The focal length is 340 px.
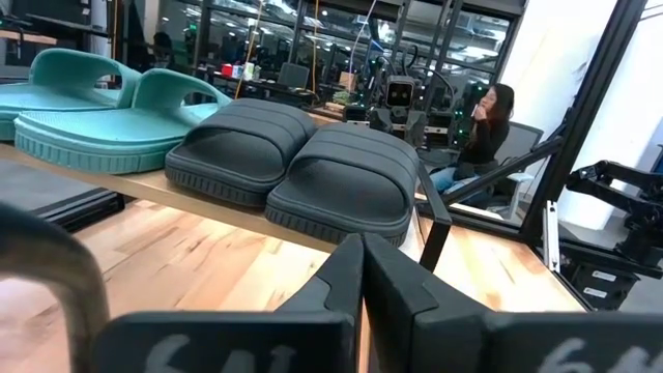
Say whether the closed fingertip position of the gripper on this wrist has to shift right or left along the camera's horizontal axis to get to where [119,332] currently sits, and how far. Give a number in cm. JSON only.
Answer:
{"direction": "left", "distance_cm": 3.2}

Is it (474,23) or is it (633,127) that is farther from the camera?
(474,23)

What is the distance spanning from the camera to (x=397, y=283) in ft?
0.226

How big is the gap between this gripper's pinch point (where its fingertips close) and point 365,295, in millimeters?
22

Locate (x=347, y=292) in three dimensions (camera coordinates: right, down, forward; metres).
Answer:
(0.003, 0.020, 0.065)

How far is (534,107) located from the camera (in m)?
4.461

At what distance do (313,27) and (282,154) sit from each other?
4735 mm

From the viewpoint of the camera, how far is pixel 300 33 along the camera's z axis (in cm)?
447.8

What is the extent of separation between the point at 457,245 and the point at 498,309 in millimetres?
195

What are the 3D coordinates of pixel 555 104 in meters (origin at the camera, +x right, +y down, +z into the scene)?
(2.897, -1.114, 4.331)

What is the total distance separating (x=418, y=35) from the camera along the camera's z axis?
454.9 centimetres

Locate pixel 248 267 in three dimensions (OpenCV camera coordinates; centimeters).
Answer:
(-10.9, 10.0, 42.8)

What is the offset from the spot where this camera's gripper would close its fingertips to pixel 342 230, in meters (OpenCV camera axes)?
(-0.005, 0.007, 0.102)

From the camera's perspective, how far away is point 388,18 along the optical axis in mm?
4479

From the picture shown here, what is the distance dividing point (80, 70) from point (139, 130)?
0.134m

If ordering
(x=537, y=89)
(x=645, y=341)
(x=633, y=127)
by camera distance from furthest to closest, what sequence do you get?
(x=537, y=89) > (x=633, y=127) > (x=645, y=341)

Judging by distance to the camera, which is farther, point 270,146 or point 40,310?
point 40,310

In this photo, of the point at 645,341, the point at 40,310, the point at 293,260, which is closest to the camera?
the point at 645,341

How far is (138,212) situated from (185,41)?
4816 mm

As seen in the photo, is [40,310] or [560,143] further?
[560,143]

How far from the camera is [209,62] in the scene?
4480mm

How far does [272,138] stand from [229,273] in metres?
0.231

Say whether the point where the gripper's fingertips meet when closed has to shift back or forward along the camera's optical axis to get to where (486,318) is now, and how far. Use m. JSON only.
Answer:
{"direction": "back", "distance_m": 0.072}

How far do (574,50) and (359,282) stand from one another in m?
5.341

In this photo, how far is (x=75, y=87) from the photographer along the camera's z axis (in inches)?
13.01

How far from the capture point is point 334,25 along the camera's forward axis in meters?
4.456

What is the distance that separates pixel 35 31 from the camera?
2.956m
